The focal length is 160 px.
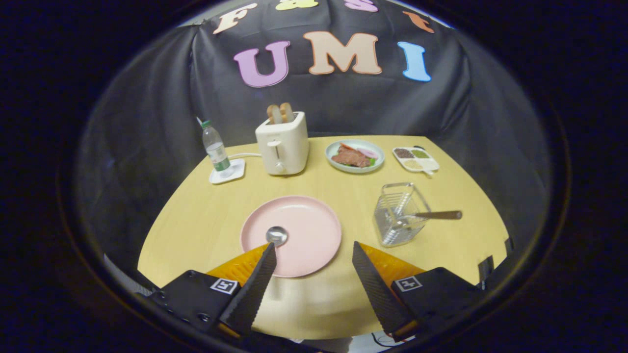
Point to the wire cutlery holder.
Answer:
[398,214]

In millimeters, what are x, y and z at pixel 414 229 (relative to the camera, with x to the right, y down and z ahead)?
(170, 94, 235)

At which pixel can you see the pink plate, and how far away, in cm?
[304,230], 32.9 cm

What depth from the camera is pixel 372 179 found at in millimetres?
465

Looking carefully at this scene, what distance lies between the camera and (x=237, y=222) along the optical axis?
0.356 meters

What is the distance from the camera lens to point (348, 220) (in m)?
0.351

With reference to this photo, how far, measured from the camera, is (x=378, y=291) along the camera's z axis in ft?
0.228

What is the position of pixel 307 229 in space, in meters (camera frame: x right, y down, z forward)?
(-0.022, 0.113, 0.331)

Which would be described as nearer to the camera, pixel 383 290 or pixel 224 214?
pixel 383 290

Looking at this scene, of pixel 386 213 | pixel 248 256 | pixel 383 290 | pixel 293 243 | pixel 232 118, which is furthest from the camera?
pixel 232 118

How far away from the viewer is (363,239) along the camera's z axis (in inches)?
12.11

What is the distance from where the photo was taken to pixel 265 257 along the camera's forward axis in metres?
0.114

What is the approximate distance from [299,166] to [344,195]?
17.2cm

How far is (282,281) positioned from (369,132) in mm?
821

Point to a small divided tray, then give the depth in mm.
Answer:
[415,159], 508 mm

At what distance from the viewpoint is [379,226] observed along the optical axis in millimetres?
298

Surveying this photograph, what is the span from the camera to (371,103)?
675mm

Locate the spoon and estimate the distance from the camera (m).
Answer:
(276, 235), 0.309 m

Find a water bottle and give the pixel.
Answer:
[216,149]

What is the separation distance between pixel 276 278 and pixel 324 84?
836 mm

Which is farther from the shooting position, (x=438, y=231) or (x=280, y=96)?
(x=280, y=96)

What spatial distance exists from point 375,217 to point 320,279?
0.605 ft

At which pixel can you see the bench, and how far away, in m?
(206, 215), 0.371 m
